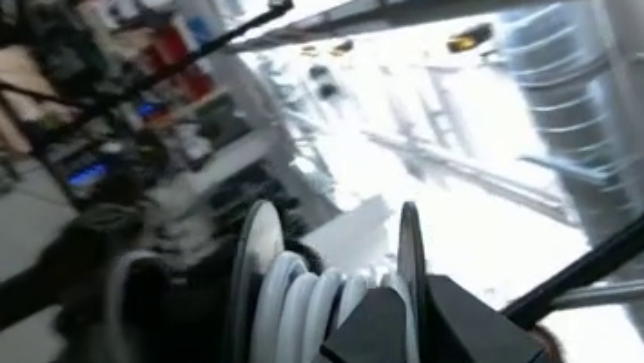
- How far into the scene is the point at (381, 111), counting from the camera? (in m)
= 5.60
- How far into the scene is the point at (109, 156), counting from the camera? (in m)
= 2.78
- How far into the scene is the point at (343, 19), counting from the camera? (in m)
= 3.73
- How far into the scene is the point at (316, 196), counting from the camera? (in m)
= 5.68
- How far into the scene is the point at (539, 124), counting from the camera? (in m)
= 2.85
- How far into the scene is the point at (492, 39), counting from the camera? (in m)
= 3.58
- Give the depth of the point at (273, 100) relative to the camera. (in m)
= 5.56
